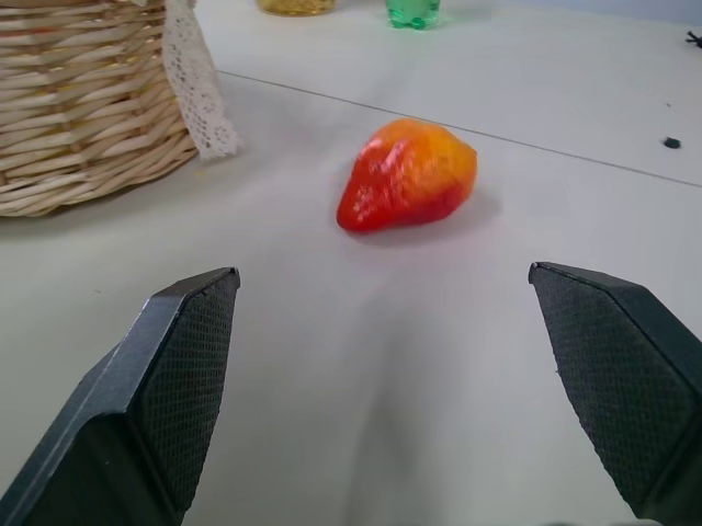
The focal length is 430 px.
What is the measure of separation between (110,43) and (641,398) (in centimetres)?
24.4

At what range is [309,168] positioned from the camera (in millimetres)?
266

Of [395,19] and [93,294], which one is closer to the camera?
[93,294]

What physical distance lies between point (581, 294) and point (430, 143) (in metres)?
0.139

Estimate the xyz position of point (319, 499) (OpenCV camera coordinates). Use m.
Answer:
(-0.007, 0.070, 0.127)

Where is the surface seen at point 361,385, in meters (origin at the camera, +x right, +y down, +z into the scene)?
(0.006, 0.044, 0.156)

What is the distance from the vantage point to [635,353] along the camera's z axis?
2.64 inches

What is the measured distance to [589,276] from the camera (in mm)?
84

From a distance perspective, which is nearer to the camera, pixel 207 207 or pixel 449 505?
pixel 449 505

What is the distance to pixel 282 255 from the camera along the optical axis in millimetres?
206

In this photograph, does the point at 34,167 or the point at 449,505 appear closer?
the point at 449,505

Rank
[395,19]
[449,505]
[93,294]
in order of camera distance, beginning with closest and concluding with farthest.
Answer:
[449,505] < [93,294] < [395,19]

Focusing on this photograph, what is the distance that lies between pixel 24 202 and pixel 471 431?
0.224 metres

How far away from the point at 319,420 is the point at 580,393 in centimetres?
8.8

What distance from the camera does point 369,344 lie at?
0.553ft

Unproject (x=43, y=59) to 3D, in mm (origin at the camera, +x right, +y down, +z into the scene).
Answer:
(-129, -87, 183)

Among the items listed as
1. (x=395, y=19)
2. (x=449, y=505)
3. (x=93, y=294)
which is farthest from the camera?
(x=395, y=19)

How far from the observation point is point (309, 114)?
32.1 centimetres

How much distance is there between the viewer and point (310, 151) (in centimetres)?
28.1

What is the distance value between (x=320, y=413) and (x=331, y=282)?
2.45 inches

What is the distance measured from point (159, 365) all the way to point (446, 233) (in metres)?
0.174

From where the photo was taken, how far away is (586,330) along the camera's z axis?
0.081 metres

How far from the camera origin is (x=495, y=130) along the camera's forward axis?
0.302m
